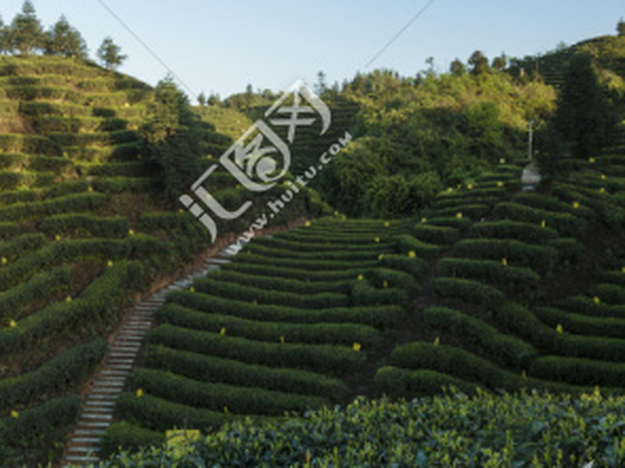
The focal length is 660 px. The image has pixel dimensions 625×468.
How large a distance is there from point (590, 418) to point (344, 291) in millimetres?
15536

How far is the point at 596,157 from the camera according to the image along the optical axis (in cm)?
3198

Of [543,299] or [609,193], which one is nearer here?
[543,299]

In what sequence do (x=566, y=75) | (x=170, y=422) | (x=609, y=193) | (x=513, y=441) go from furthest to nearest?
(x=566, y=75), (x=609, y=193), (x=170, y=422), (x=513, y=441)

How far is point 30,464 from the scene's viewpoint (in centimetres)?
1668

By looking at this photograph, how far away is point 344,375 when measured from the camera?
17.7 metres

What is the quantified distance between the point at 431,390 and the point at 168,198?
16.3 m

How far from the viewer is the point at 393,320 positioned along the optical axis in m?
19.0

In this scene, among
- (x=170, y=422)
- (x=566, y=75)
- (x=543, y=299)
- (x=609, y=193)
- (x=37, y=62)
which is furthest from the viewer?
(x=37, y=62)

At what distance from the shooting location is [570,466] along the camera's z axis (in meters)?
4.46

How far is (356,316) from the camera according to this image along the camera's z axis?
19.3 meters

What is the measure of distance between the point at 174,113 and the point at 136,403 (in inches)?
622

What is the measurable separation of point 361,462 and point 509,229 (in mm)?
17509

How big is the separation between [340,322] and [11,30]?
120 ft

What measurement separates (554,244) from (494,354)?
469cm

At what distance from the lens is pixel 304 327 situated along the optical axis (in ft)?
62.0

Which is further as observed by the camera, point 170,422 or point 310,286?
point 310,286

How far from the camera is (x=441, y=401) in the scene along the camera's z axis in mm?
7475

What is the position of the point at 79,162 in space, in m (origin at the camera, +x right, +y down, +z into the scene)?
(-10.73, -3.37, 28.88)

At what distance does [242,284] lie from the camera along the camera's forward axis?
22.5 metres

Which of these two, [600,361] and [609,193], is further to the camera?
[609,193]

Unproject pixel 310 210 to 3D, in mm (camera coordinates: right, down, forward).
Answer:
(-316, -1420, 35036)

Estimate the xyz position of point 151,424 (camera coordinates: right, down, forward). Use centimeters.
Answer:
(-412, 466, 1668)
